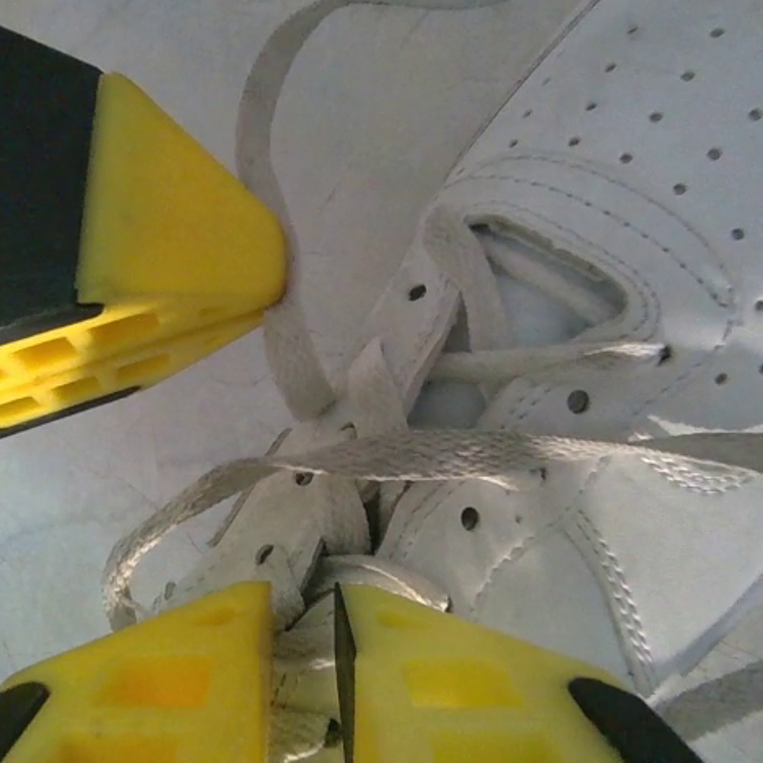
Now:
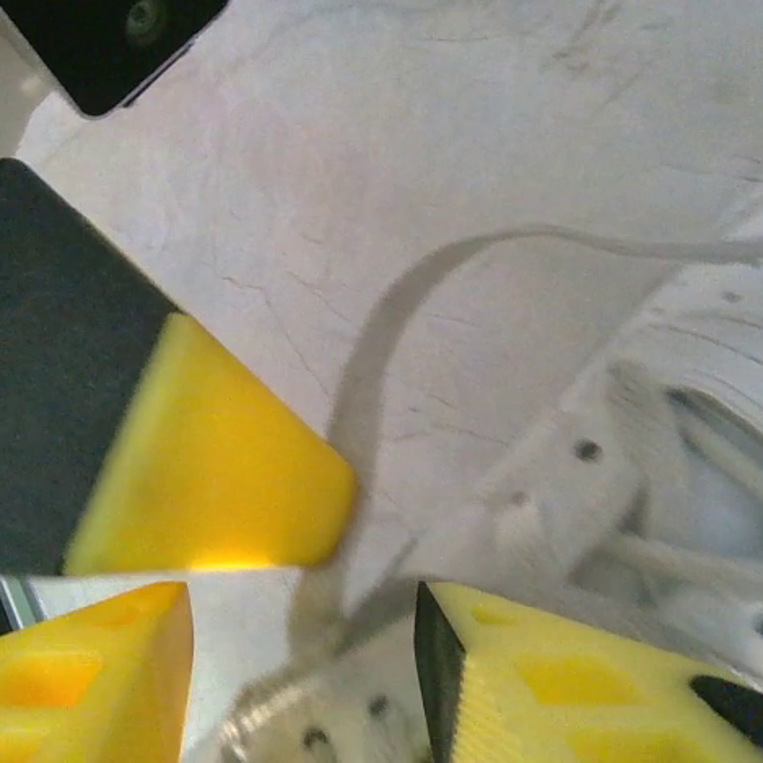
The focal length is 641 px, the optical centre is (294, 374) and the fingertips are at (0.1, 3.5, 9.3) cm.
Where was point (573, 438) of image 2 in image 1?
[404, 287]
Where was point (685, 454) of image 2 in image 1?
[490, 271]
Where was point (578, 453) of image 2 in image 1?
[409, 296]
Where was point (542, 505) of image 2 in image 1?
[383, 343]
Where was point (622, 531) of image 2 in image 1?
[451, 348]
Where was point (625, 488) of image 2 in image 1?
[449, 312]
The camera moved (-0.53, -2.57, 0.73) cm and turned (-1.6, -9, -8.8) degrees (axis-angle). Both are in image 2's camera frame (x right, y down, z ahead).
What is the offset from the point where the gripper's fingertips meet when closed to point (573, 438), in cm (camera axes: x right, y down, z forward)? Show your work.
Match in image 1: (404, 287)
Lens distortion: small
Corrected for the turn = (404, 287) rotated by (1.6, 9, 8.8) degrees = (526, 291)
Shift in y = 291 - 438 = -147 px
Pixels from centre = 291 - 374 = -83 px
Depth = (focal length * move down - pixels from centre * move ahead) / shift = (641 * (-2.57) - (-83) * 0.73) / (-147) = (-1647.37 - (-60.59)) / (-147) = -1586.78 / (-147) = 10.8 cm
Right of the camera = (x - centre x) * depth / focal length = (573 - 294) * 10.8 / 641 = 4.7 cm
Down from the camera = (y - centre y) * depth / focal length = (438 - 374) * 10.8 / 641 = 1.1 cm
From the fingertips = (right, down, depth) - fingertips = (4.7, 1.1, 10.8) - (0.1, 3.5, 9.3) = (4.6, -2.4, 1.5) cm
If I closed now, would that point be between the fingertips? no
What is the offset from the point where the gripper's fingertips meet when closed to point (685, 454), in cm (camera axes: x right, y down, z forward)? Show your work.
Match in image 1: (490, 271)
Lens distortion: small
Corrected for the turn = (490, 271) rotated by (1.6, 9, 8.8) degrees = (624, 287)
Shift in y = 287 - 454 = -167 px
Pixels from centre = 287 - 374 = -87 px
Depth = (focal length * move down - pixels from centre * move ahead) / shift = (641 * (-2.57) - (-87) * 0.73) / (-167) = (-1647.37 - (-63.51)) / (-167) = -1583.86 / (-167) = 9.5 cm
Right of the camera = (x - centre x) * depth / focal length = (685 - 294) * 9.5 / 641 = 5.8 cm
Down from the camera = (y - centre y) * depth / focal length = (454 - 374) * 9.5 / 641 = 1.2 cm
From the fingertips = (right, down, depth) - fingertips = (5.8, 1.2, 9.5) - (0.1, 3.5, 9.3) = (5.7, -2.3, 0.2) cm
If I closed now, would that point be between the fingertips? no
